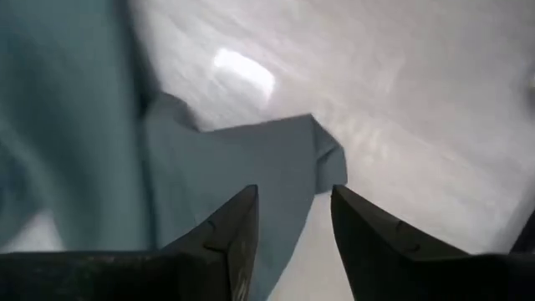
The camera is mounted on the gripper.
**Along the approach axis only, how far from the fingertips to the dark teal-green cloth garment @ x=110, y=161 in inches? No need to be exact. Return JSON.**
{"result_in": 4}

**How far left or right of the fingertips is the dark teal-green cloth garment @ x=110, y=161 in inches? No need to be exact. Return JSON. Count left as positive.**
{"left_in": 6}

